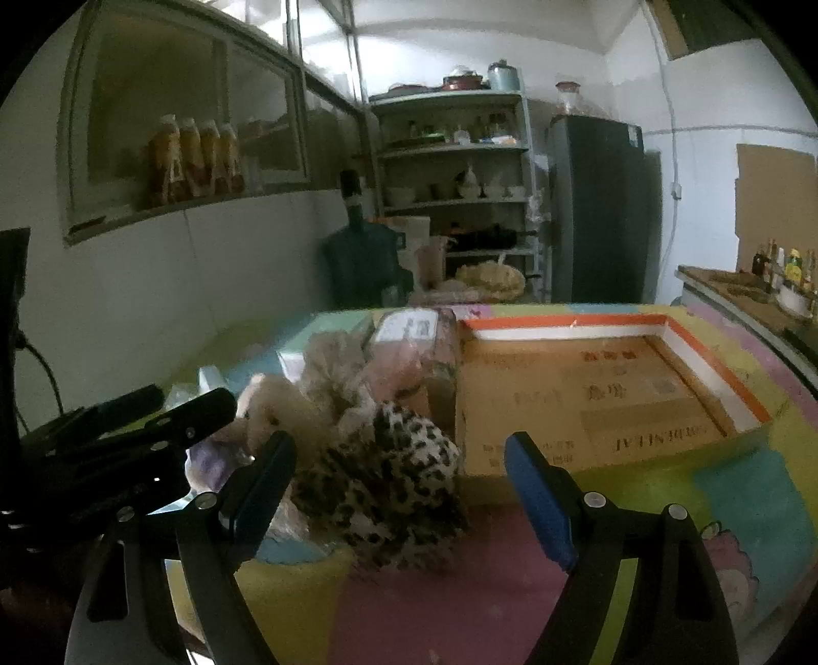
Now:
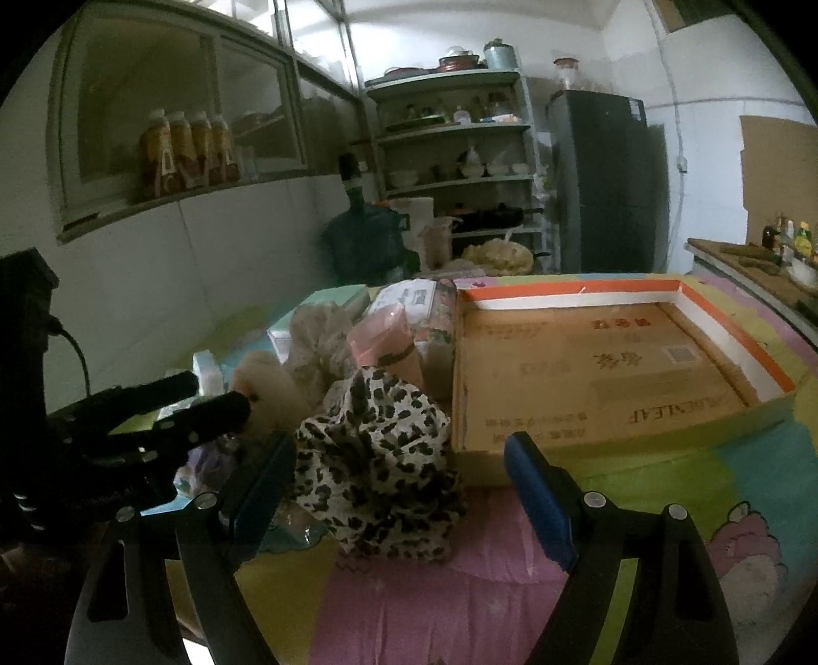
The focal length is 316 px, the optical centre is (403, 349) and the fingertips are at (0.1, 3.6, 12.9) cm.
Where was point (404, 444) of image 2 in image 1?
[421, 471]
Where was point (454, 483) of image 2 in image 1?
[459, 503]
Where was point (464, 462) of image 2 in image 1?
[466, 484]
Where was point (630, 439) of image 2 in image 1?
[612, 466]
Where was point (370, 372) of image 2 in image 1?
[390, 406]
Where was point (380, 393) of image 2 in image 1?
[399, 425]
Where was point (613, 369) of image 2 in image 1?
[600, 400]
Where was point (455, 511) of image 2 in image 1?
[460, 527]
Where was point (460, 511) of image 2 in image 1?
[464, 528]
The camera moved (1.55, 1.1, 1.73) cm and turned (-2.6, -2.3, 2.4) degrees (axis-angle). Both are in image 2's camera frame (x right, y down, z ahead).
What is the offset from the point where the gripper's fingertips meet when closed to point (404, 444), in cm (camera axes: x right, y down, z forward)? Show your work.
Match in image 1: (421, 471)
Lens distortion: small
Without the rotation = (421, 471) rotated by (2.6, 2.3, -2.4) degrees = (438, 454)
Shift in x = 438 - 404 = 34 px
Pixels from centre = 438 - 403 = 35 px
Depth = (focal length · move right - pixels from centre · move ahead) / shift = (316 · 1.55 - 35 · 1.73) / 34 = (489.8 - 60.55) / 34 = 429.25 / 34 = 12.6 cm
Right of the camera = (x - centre x) · depth / focal length = (404 - 403) · 12.6 / 316 = 0.0 cm
Down from the camera = (y - centre y) · depth / focal length = (444 - 349) · 12.6 / 316 = 3.8 cm
From the fingertips = (right, down, depth) - fingertips = (0.0, 3.8, 12.6) - (0.1, 3.6, 12.9) = (-0.1, 0.2, -0.3) cm
If I closed now, would that point be between the fingertips? yes
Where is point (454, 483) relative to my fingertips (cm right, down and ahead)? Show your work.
Match in image 1: (459, 503)
Lens distortion: too large to triangulate
Depth by eye ≈ 12.6 cm
Right of the camera ≈ 2.2 cm
Down from the camera ≈ 5.8 cm
From the fingertips = (right, down, depth) - fingertips = (2.2, 5.8, 12.6) - (0.1, 3.6, 12.9) = (2.1, 2.2, -0.3) cm
If I closed now, would that point be between the fingertips? no
